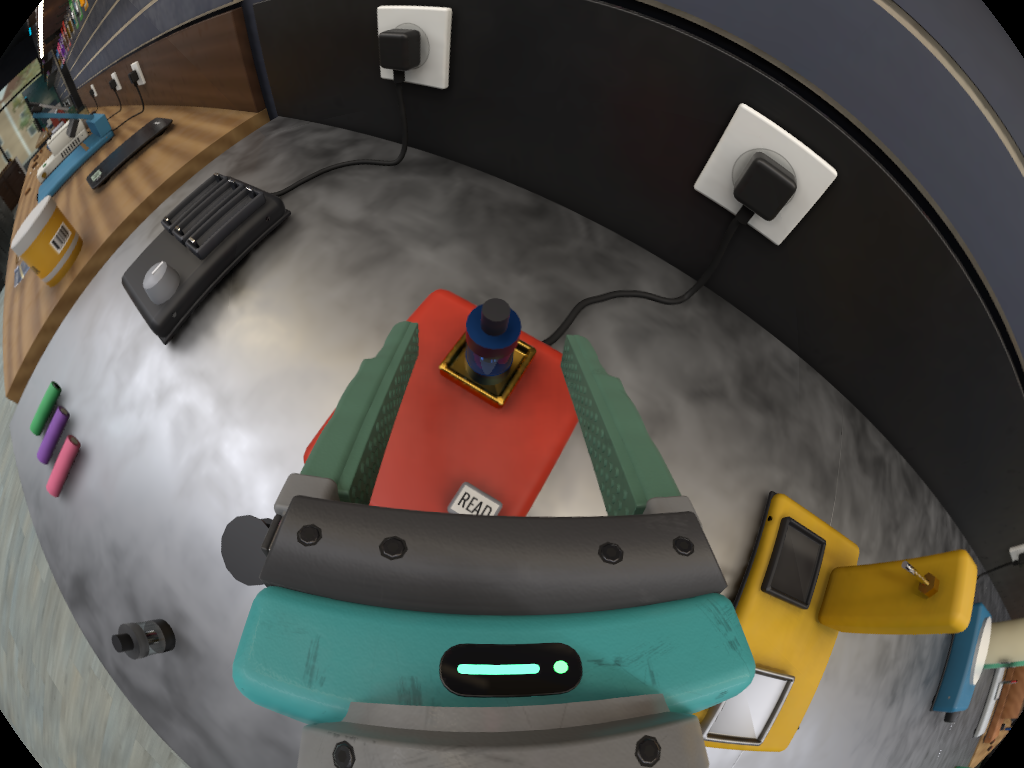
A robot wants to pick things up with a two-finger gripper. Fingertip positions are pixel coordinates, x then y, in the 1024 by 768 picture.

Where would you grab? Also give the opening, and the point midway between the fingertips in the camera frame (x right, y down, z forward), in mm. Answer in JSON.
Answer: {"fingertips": [[129, 620], [165, 654]], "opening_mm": 42, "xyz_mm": [-247, 171, 112]}

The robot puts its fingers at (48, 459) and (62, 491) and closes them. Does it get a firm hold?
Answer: No

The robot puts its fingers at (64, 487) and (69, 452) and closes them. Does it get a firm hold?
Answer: No

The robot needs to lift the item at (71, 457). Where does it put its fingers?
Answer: [[54, 503], [82, 431]]

